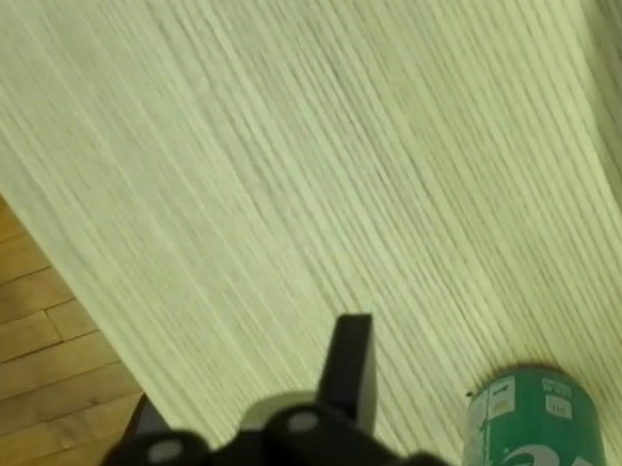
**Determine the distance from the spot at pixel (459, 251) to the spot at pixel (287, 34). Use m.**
Approximately 0.107 m

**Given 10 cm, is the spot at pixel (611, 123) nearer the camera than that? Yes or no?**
No

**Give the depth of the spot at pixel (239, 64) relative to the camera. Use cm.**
Approximately 30.3 cm

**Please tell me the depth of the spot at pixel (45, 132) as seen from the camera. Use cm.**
Approximately 33.1 cm

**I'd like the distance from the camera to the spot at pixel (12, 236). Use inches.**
Approximately 48.8 in

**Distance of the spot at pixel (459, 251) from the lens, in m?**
Approximately 0.311 m

